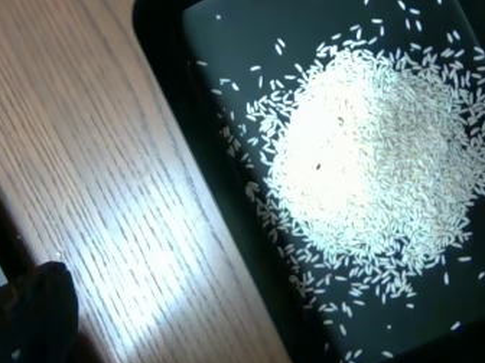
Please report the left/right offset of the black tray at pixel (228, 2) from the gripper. 3.9 cm left or so.
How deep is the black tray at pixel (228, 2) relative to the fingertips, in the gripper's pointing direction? Around 21.9 cm forward.
